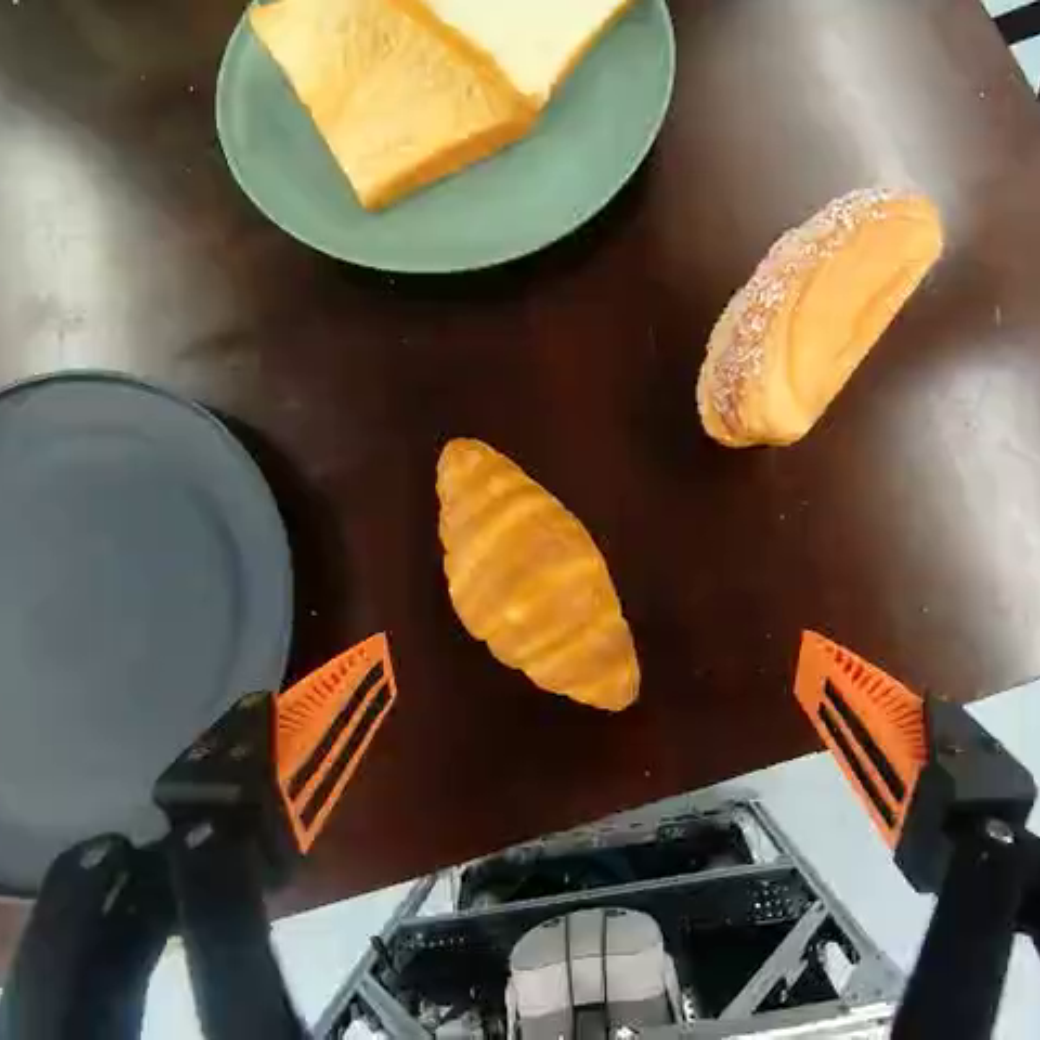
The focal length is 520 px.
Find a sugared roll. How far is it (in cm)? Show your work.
Location: (820, 323)
Endpoints: (755, 269), (868, 353)
Size in the image = √((868 - 755)² + (353 - 269)²) = 141 px
True size ≈ 6.0 cm
Depth = focal length × true size / size in the image = 520 × 6.0 / 141 = 22.1 cm
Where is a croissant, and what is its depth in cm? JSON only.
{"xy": [538, 577], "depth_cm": 21.1}
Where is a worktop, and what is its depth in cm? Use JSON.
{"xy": [716, 555], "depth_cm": 25.5}
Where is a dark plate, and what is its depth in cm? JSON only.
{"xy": [74, 609], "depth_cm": 25.6}
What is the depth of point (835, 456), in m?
0.26
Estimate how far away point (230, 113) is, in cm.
27.4
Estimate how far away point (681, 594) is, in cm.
25.3
